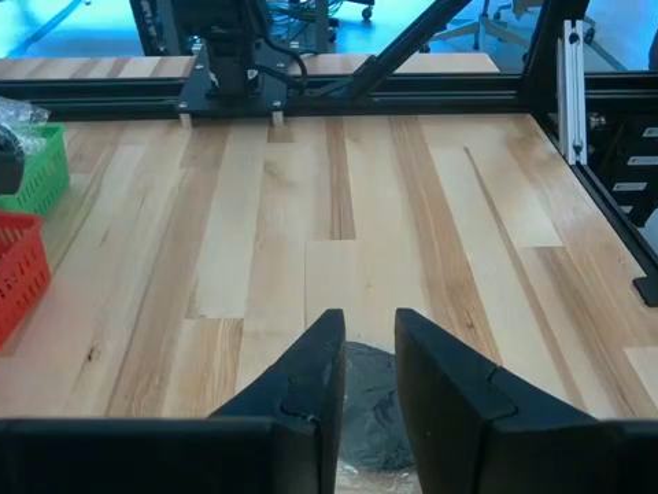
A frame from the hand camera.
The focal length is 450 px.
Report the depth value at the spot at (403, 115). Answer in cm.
53.2cm.
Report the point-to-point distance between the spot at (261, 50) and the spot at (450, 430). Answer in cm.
55.3cm.
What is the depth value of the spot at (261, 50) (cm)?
54.2cm.
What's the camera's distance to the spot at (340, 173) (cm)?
44.8cm.
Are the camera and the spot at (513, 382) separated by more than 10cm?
No.
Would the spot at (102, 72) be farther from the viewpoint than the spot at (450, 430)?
Yes.
